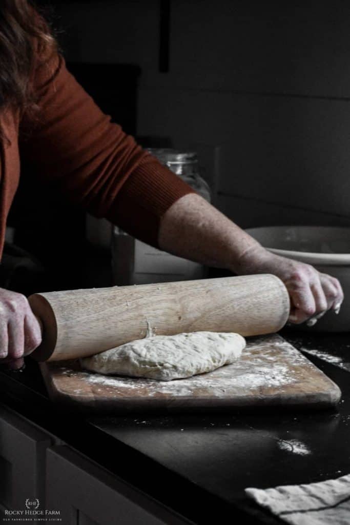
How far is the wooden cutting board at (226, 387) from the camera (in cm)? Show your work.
Opposite edges: (43, 375), (320, 370)
Physical size: about 28.4 cm
Size in the image = sqrt((320 - 43)^2 + (375 - 370)^2) = 277 px
Focal length: about 1330 px
Depth = focal length * physical size / size in the image = 1330 * 28.4 / 277 = 136.4 cm
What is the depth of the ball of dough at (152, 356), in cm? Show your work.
Opposite edges: (80, 362), (245, 348)
Physical size: about 17.4 cm
Size in the image = sqrt((245 - 80)^2 + (362 - 348)^2) = 166 px
Depth = focal length * physical size / size in the image = 1330 * 17.4 / 166 = 139.4 cm
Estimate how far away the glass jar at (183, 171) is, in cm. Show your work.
Opposite edges: (148, 148), (210, 202)
Physical size: about 11.6 cm
Size in the image = sqrt((210 - 148)^2 + (202 - 148)^2) = 82 px
Depth = focal length * physical size / size in the image = 1330 * 11.6 / 82 = 188.1 cm
